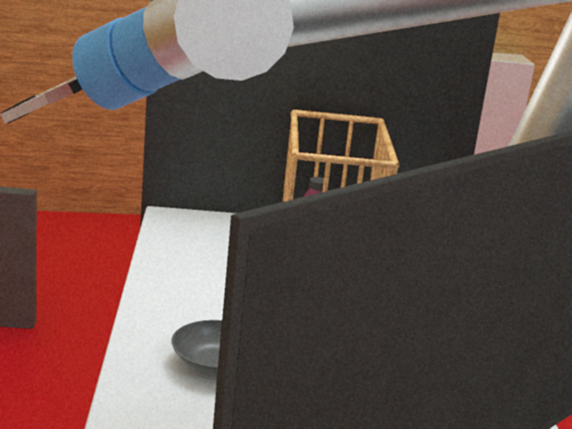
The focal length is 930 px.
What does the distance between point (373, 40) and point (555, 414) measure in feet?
2.74

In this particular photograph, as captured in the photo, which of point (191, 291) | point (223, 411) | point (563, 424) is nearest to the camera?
point (223, 411)

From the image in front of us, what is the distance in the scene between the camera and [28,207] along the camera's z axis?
9.168 ft

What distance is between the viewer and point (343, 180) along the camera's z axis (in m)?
1.69

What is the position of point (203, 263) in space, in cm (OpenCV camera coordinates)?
(-13.4, 7.9, 151.7)

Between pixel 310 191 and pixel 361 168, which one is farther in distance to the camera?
pixel 310 191

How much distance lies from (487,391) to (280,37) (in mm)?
365

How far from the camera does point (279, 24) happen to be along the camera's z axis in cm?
75.6

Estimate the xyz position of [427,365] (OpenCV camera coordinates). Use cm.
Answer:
(11.4, 12.2, 75.2)

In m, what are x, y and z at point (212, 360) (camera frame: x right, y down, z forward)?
(-0.097, 0.192, 1.230)

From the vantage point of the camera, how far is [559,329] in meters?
0.91

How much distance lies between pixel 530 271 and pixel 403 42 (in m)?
0.88

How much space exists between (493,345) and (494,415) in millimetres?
88

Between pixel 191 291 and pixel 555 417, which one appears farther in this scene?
pixel 191 291

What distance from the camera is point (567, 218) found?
83.9 centimetres

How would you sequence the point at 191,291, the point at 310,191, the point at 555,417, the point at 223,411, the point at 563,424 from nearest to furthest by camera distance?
1. the point at 223,411
2. the point at 555,417
3. the point at 191,291
4. the point at 310,191
5. the point at 563,424

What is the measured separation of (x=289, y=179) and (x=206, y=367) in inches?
17.75

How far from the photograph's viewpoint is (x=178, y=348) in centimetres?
122.4

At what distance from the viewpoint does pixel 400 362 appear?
2.365 feet

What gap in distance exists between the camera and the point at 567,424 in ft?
9.04

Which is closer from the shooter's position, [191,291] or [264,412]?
[264,412]

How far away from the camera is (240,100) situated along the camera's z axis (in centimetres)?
165.4

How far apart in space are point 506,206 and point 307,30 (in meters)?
0.22
